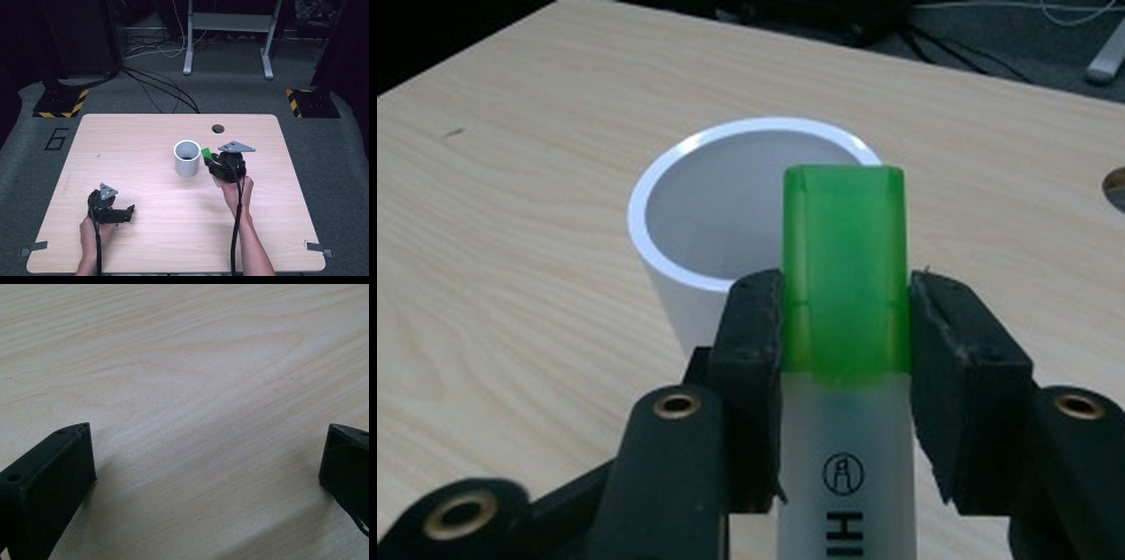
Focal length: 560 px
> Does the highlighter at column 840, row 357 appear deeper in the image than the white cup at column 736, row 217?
No
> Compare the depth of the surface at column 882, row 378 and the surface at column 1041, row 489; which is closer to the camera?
The surface at column 1041, row 489
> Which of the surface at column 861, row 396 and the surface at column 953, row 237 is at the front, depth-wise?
The surface at column 861, row 396
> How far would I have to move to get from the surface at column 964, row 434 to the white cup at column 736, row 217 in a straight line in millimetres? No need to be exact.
About 167 mm
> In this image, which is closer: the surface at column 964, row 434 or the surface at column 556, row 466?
The surface at column 964, row 434
